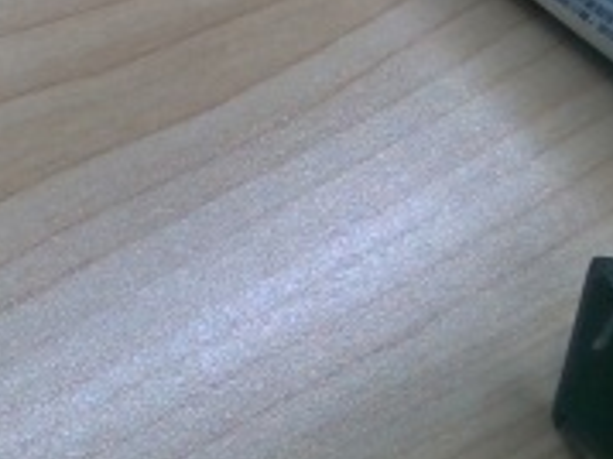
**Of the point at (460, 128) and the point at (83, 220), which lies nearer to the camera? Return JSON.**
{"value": "point at (83, 220)"}

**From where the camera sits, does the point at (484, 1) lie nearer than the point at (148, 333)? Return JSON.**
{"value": false}

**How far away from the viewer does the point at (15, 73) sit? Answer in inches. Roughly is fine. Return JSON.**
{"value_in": 4}

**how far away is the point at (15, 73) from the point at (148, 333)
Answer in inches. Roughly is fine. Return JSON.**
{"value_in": 2}

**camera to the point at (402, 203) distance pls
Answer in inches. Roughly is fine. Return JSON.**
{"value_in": 5}

